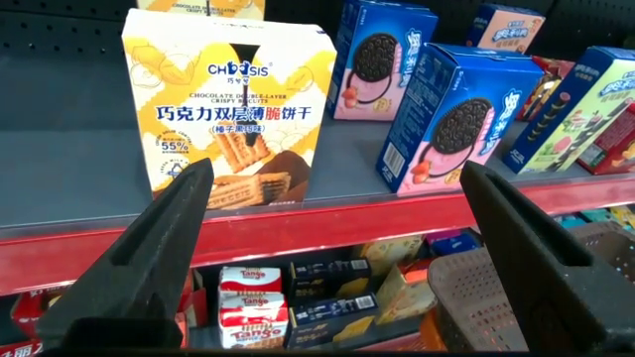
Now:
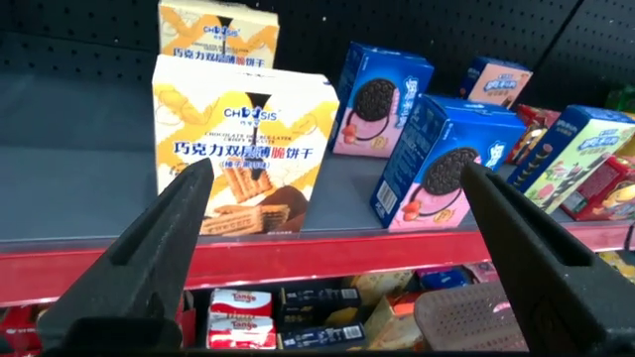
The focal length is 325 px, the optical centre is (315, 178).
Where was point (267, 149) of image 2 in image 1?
[260, 110]
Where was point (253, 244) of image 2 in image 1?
[255, 217]
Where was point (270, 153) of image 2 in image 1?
[264, 114]
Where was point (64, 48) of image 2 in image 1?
[39, 23]
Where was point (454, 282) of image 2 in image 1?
[465, 246]
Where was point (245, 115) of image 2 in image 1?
[232, 71]
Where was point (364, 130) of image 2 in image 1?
[366, 92]
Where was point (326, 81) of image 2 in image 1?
[321, 30]
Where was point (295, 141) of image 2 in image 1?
[290, 99]
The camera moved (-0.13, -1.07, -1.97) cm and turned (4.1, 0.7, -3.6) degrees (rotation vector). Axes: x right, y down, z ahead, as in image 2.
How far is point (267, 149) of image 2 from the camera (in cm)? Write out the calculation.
Same point in image 1: (260, 110)
Lens distortion: small
Corrected for the turn = (260, 110) rotated by (-4.1, -0.7, 3.6) degrees = (260, 130)
Shift in y = 130 − 149 = -19 px
Pixels from centre = 130 − 178 = -48 px
Depth = (focal length × move down − pixels from centre × move ahead) / shift = (325 × (-1.07) − (-48) × (-1.97)) / (-19) = (-347.75 − 94.56) / (-19) = -442.31 / (-19) = 23.3 cm
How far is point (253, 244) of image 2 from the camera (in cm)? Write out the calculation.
Same point in image 1: (255, 217)
Lens distortion: small
Corrected for the turn = (255, 217) rotated by (-4.1, -0.7, 3.6) degrees = (247, 237)
Shift in y = 237 − 244 = -7 px, too small to triangulate
Depth ≈ 29.2 cm
